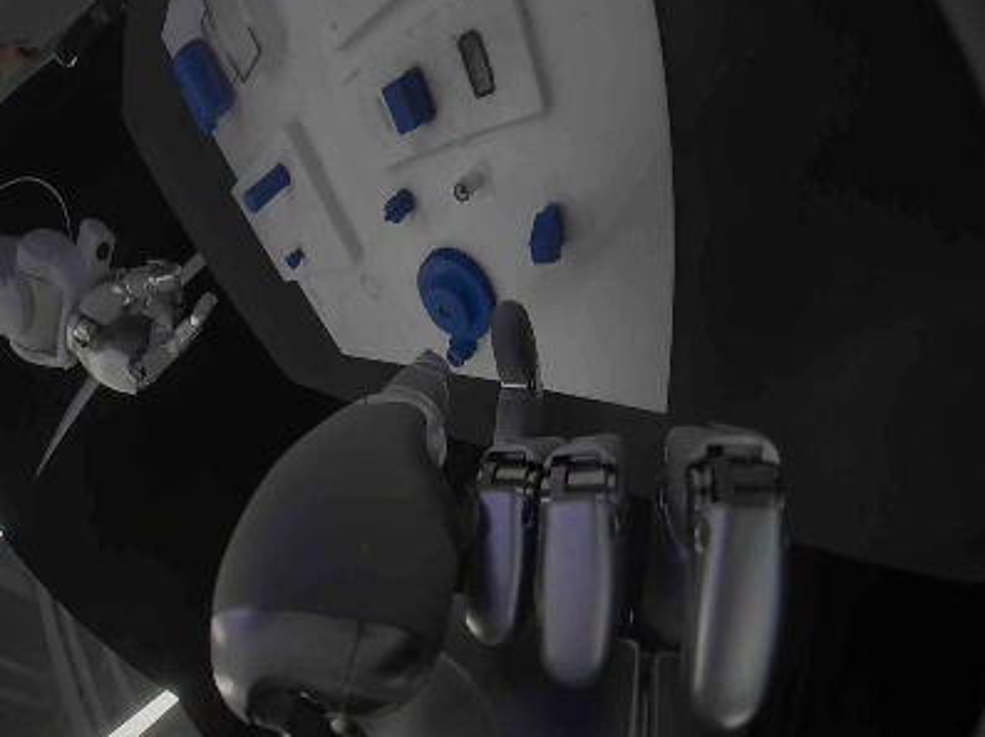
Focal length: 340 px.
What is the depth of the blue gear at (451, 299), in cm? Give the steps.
Actual size ≈ 4.9 cm
Opposite edges: (429, 317), (484, 273)
Size in pixels = √((484 - 429)² + (317 - 273)²) = 70 px
Distance = focal length × actual size / size in pixels = 340 × 4.9 / 70 = 23.8 cm
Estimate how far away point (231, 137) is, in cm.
24.6
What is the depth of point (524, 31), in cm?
10.3
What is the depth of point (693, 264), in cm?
14.1
